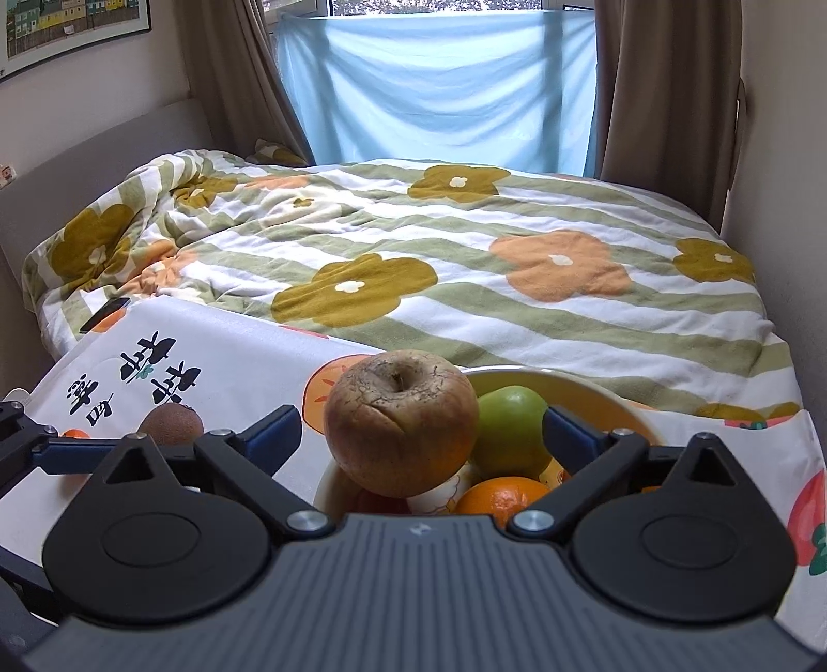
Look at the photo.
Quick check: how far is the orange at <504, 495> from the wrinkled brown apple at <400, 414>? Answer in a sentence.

Between the orange at <504, 495> and the wrinkled brown apple at <400, 414>, the distance is 5.9 centimetres.

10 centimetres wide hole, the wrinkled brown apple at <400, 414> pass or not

yes

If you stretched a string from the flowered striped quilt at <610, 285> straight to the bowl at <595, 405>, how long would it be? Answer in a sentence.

The real-world distance between the flowered striped quilt at <610, 285> and the bowl at <595, 405> is approximately 51.7 centimetres.

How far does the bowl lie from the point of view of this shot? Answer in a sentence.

Along the camera's viewing axis, the bowl is 21.2 centimetres out.

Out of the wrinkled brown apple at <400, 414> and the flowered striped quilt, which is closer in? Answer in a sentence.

When the wrinkled brown apple at <400, 414> and the flowered striped quilt are compared by distance to the camera, the closer is the wrinkled brown apple.

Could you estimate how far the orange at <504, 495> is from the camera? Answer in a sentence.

Measured from the camera, the orange at <504, 495> is 15.0 centimetres away.

